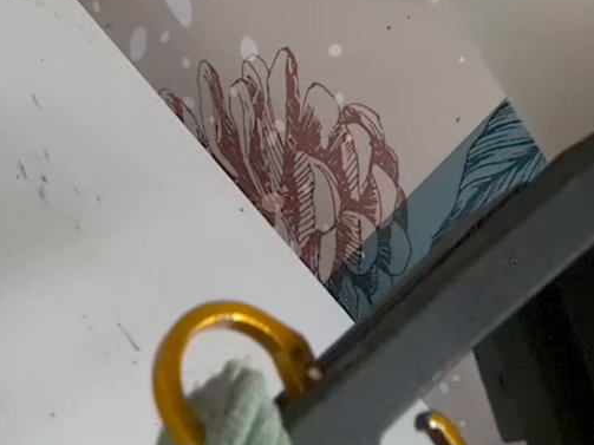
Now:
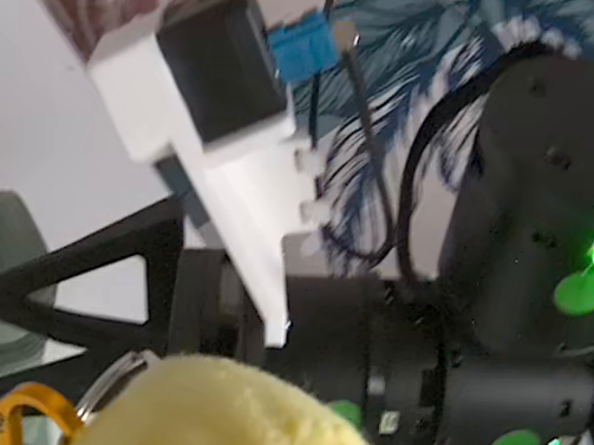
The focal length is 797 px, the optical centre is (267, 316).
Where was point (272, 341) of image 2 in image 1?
moved
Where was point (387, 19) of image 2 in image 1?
hidden
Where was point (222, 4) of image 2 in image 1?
moved
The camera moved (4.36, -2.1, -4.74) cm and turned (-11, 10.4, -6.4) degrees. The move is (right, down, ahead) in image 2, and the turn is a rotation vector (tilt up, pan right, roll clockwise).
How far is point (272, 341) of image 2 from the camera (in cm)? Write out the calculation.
In image 1: it moved, so can't triangulate
Estimated depth ≈ 24.2 cm
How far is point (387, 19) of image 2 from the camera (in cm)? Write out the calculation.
In image 1: hidden, so can't triangulate
Estimated depth ≈ 65.5 cm
